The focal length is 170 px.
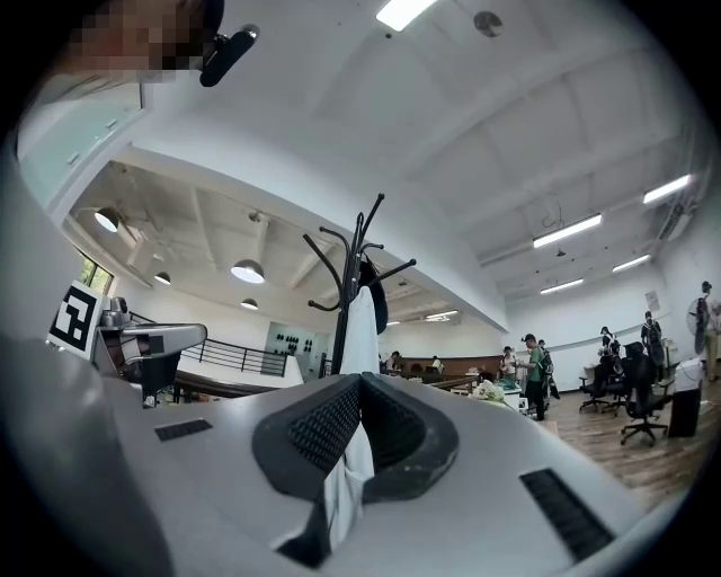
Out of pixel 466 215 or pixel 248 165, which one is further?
pixel 466 215

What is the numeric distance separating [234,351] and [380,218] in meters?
4.664

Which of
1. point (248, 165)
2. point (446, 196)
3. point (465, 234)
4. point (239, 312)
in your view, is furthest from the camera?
point (239, 312)

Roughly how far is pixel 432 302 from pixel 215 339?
5.311 m

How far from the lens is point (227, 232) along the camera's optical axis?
7.922 ft

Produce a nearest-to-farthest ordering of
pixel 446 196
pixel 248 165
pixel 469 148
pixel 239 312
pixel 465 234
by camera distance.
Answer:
1. pixel 248 165
2. pixel 469 148
3. pixel 446 196
4. pixel 465 234
5. pixel 239 312

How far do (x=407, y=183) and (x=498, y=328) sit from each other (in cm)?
321.0

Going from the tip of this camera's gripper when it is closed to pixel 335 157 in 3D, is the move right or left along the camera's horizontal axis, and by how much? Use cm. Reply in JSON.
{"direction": "left", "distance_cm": 23.8}

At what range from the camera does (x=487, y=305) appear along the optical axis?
2440mm

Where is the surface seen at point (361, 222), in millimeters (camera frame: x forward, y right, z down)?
(592, -8, -248)

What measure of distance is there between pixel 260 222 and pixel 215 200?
0.763 m

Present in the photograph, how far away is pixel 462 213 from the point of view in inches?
76.06

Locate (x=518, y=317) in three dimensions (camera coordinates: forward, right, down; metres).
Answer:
(2.935, 3.379, 0.565)

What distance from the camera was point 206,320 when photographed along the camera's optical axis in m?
3.362

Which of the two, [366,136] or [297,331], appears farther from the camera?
[297,331]

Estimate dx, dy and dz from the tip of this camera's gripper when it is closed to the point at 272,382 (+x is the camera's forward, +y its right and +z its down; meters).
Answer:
(3.219, -2.052, 2.012)

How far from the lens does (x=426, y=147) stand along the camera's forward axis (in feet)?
4.393

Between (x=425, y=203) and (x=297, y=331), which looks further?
(x=297, y=331)

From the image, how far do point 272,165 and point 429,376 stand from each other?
387.6 cm

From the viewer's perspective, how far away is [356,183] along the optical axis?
132.6cm

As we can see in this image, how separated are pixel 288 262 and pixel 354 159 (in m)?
2.384

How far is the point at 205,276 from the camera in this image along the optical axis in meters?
3.263

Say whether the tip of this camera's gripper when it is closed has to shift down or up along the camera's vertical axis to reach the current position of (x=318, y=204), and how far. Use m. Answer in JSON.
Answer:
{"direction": "up", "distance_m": 0.654}

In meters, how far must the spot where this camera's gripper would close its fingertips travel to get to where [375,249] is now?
1.322

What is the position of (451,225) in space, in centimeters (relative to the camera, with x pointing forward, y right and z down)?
(214.4, 122.5, -91.1)

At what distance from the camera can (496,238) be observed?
212.6 cm

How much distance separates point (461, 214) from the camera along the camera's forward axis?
195.7cm
